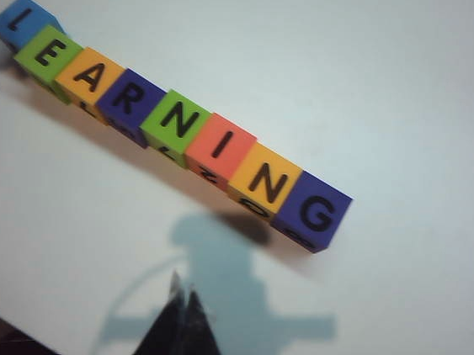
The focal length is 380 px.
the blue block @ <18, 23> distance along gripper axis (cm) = 34.6
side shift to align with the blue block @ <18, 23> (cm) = 20.9 left
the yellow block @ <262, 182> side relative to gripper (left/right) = right
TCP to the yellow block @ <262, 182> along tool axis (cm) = 21.9
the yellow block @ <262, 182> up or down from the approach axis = down
